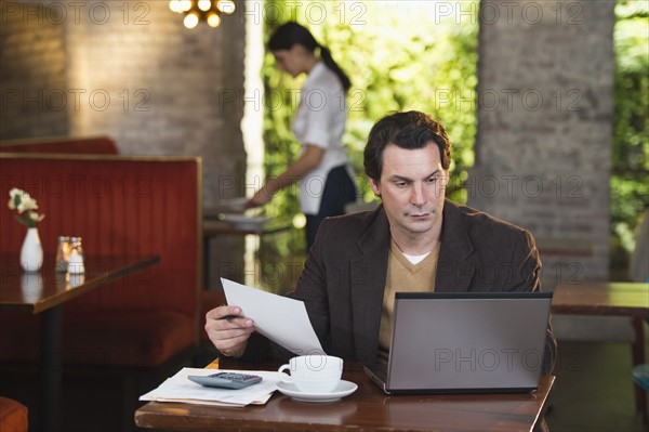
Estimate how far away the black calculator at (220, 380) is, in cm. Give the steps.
Opposite edges: (188, 378), (259, 382)
Actual size ≈ 15.5 cm
Size in the image = √((259 − 188)² + (382 − 378)²) = 71 px
Focal length ≈ 1090 px
Distance = focal length × actual size / size in the image = 1090 × 15.5 / 71 = 238.0 cm
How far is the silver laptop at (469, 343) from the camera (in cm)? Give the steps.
Opposite edges: (365, 365), (546, 368)
Actual size ≈ 37.8 cm
Size in the image = √((546 − 365)² + (368 − 365)²) = 181 px
Distance = focal length × actual size / size in the image = 1090 × 37.8 / 181 = 227.6 cm
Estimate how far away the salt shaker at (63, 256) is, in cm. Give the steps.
Opposite edges: (65, 236), (61, 272)
Actual size ≈ 14.3 cm
Size in the image = √((65 − 61)² + (272 − 236)²) = 36 px
Distance = focal length × actual size / size in the image = 1090 × 14.3 / 36 = 433.0 cm
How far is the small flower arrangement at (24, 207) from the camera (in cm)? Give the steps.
Opposite edges: (9, 190), (41, 221)
Actual size ≈ 17.6 cm
Size in the image = √((41 − 9)² + (221 − 190)²) = 45 px
Distance = focal length × actual size / size in the image = 1090 × 17.6 / 45 = 426.3 cm
